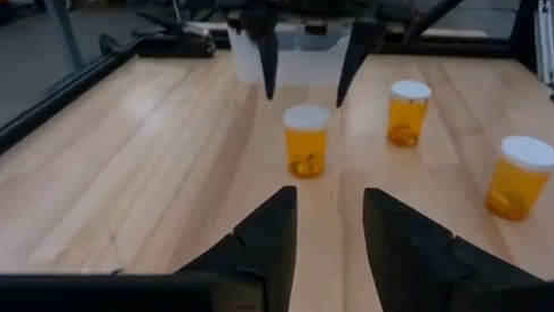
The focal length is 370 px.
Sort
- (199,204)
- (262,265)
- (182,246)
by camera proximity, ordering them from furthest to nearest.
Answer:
1. (199,204)
2. (182,246)
3. (262,265)

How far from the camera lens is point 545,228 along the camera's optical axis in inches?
12.47

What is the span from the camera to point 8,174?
0.413 meters

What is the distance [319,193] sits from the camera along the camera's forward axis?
36.9 cm

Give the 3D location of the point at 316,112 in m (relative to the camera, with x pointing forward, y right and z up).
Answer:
(0.369, 0.041, 0.044)

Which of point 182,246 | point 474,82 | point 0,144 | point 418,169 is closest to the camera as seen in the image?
point 182,246

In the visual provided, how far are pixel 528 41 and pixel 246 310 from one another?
77.4 cm

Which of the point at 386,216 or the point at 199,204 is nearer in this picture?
the point at 386,216

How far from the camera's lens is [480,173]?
38.6 centimetres

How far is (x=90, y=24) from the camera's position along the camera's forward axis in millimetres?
3496

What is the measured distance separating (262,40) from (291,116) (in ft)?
0.254

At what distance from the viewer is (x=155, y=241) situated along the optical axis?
0.325 metres

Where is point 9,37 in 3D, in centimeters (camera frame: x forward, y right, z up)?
(362.9, -252.8, 113.0)

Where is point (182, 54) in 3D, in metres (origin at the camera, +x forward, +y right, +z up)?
(0.702, -0.177, 0.191)

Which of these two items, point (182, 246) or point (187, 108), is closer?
point (182, 246)

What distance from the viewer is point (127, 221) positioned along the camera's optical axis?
34.6cm

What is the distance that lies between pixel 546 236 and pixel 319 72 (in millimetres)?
365

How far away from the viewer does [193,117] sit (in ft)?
1.662

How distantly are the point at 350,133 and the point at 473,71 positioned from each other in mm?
326

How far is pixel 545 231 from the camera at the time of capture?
1.027ft

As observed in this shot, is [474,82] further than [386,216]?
Yes

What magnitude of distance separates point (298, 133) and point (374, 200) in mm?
262

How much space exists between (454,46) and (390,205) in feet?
2.289
